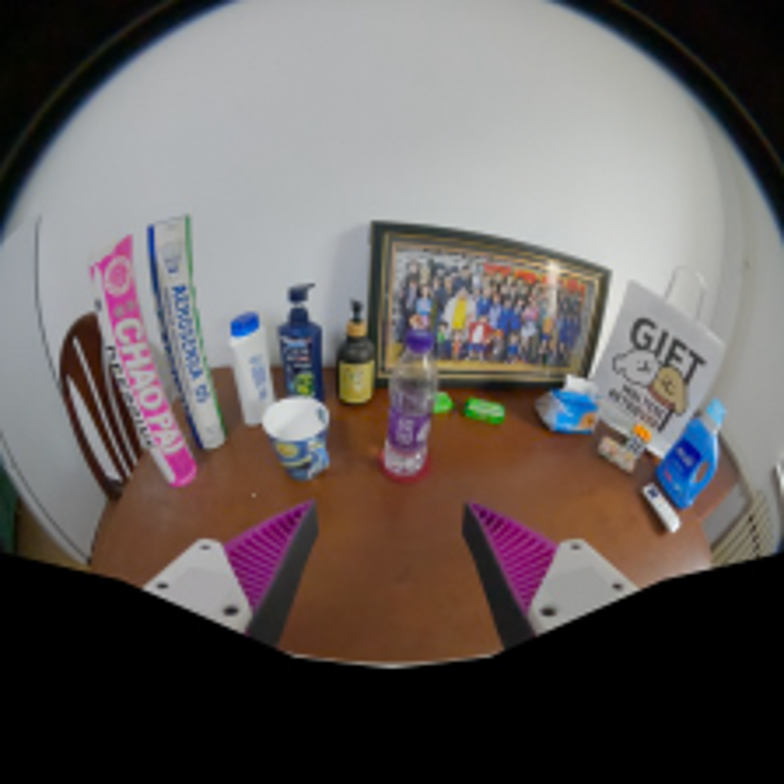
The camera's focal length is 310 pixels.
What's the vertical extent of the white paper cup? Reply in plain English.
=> As it sits, the white paper cup is 0.109 m tall.
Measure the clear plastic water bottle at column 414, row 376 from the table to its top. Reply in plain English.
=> As it sits, the clear plastic water bottle at column 414, row 376 is 0.223 m tall.
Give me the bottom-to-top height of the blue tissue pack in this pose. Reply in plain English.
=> The blue tissue pack stands 0.086 m high.
